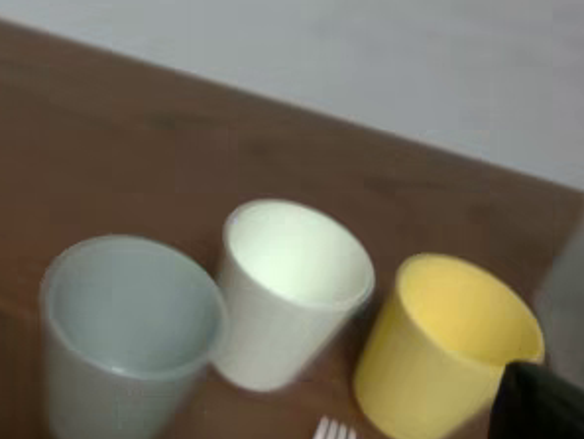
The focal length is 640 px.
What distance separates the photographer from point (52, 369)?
0.854ft

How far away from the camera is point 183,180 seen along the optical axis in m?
0.485

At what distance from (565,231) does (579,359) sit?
0.218 m

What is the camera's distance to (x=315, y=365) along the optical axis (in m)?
0.394

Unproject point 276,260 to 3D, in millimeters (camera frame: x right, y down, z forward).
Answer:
(-11, 24, 378)

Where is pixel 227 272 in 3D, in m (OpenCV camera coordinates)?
(-0.033, 0.026, 0.319)

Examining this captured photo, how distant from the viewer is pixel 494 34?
59.7 centimetres

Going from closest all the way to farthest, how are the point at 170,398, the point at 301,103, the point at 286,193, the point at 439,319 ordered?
the point at 170,398 < the point at 439,319 < the point at 286,193 < the point at 301,103

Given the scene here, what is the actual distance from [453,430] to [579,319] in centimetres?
13.8

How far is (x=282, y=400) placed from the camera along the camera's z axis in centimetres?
36.4

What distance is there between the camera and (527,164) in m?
0.683

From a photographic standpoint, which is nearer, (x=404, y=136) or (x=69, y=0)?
(x=69, y=0)

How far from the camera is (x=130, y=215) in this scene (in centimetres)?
43.3

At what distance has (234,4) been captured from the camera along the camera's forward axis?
22.58 inches

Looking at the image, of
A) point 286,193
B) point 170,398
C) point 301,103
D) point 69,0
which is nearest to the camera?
point 170,398

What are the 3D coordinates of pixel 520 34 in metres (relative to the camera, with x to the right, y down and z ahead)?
(0.199, -0.165, 0.597)

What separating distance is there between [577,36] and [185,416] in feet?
1.578

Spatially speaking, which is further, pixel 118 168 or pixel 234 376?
pixel 118 168

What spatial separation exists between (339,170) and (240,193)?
11.7 centimetres

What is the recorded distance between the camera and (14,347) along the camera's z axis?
0.321 metres

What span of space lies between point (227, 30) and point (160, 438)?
1.290 ft

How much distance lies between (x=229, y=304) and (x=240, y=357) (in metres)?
0.034
